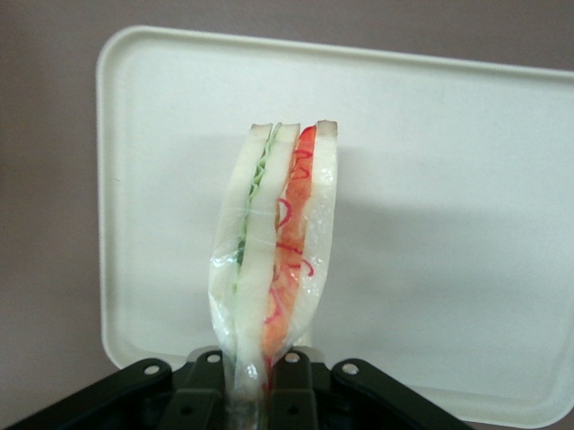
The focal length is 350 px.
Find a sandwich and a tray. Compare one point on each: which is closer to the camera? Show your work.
Sandwich: at (279, 260), depth: about 12.2 cm
Tray: at (447, 225), depth: about 25.1 cm
Depths: 12.2 < 25.1
Closer: sandwich
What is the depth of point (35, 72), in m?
0.24
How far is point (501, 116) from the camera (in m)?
0.23
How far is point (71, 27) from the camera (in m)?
0.24
